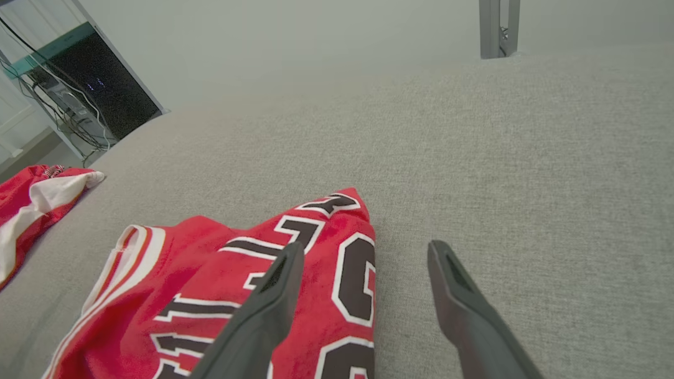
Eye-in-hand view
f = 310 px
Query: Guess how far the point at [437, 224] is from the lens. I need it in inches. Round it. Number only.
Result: 7
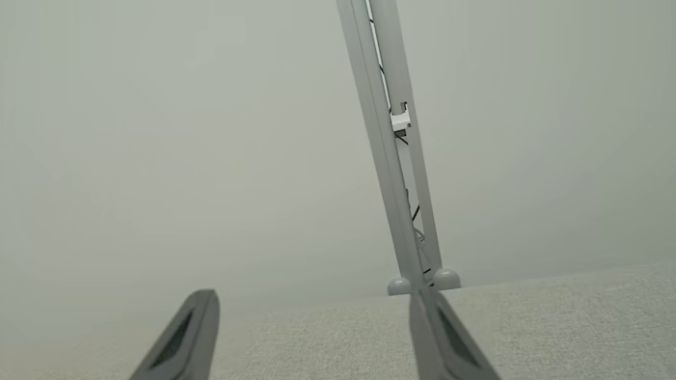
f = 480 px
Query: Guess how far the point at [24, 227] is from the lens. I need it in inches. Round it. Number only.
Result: 32
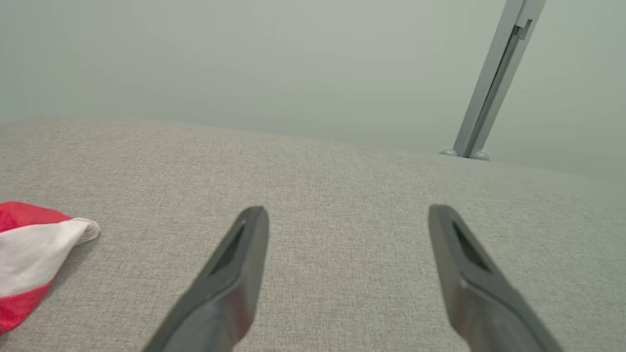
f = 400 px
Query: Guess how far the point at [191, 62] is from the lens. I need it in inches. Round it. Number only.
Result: 27
